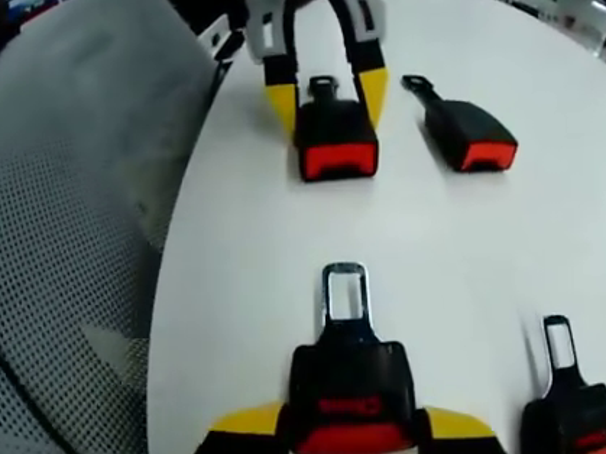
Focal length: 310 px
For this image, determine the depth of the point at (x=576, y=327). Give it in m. Somewhere near 0.116 meters.
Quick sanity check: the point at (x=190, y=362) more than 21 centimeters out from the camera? No
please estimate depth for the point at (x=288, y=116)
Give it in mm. 208 millimeters from the camera.
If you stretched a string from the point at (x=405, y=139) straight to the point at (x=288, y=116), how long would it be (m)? My estimate is 0.090 meters.
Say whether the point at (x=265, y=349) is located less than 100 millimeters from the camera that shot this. No
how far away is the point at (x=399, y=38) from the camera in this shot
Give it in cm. 39.5 centimeters or so.
